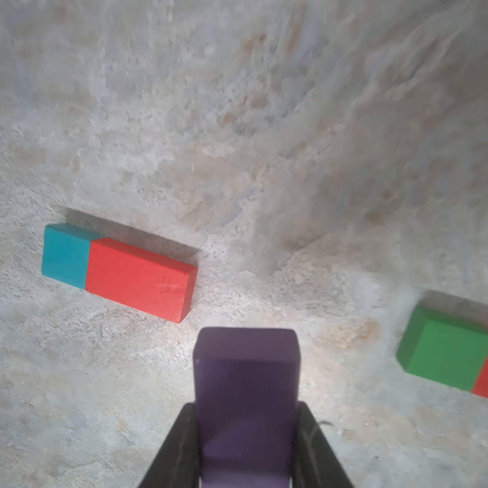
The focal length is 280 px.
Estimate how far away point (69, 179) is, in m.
0.175
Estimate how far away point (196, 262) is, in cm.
16.8
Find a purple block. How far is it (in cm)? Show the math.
Pixel: (248, 360)
Opposite edges: (195, 407), (297, 407)
Span in the image = 297 - 195 = 102 px
Physical span: about 2.9 cm
Distance = focal length * physical span / span in the image = 280 * 2.9 / 102 = 8.0 cm
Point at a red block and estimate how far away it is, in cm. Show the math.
Pixel: (141, 279)
Opposite edges: (88, 262), (191, 296)
Span in the image = sqrt((191 - 88)^2 + (296 - 262)^2) = 108 px
Physical span: about 6.4 cm
Distance = focal length * physical span / span in the image = 280 * 6.4 / 108 = 16.6 cm
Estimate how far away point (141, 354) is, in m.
0.187
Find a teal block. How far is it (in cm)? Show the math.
Pixel: (68, 241)
Opposite edges: (57, 280), (76, 227)
Span in the image = sqrt((76 - 57)^2 + (280 - 227)^2) = 56 px
Physical span: about 3.2 cm
Distance = focal length * physical span / span in the image = 280 * 3.2 / 56 = 16.0 cm
